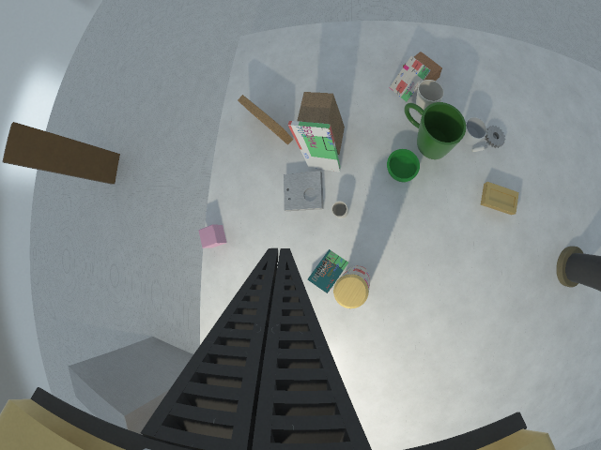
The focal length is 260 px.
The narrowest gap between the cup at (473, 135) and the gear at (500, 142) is 1.3 cm.
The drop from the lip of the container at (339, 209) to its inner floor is 3.3 cm.
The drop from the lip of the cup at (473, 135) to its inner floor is 4.1 cm.
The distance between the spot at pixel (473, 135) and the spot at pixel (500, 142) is 6.0 cm.
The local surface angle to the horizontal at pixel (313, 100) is 0°.
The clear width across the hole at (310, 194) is 2.7 cm.
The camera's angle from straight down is 17°.
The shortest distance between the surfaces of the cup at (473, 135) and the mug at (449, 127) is 2.7 cm.
